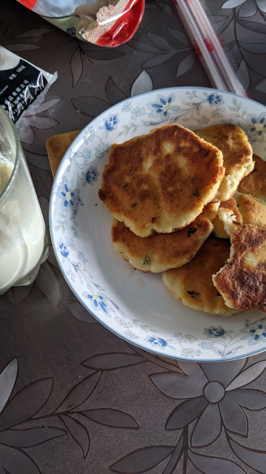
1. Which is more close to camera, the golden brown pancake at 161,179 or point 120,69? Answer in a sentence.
Measured from the camera, the closer of the golden brown pancake at 161,179 and point 120,69 is the golden brown pancake at 161,179.
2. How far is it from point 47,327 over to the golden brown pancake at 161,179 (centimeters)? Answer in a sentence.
The segment joining point 47,327 and the golden brown pancake at 161,179 has a length of 15 centimeters.
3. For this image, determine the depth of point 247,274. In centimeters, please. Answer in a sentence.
Seen from the camera, point 247,274 lies at a depth of 32 centimeters.
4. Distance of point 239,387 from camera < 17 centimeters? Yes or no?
no
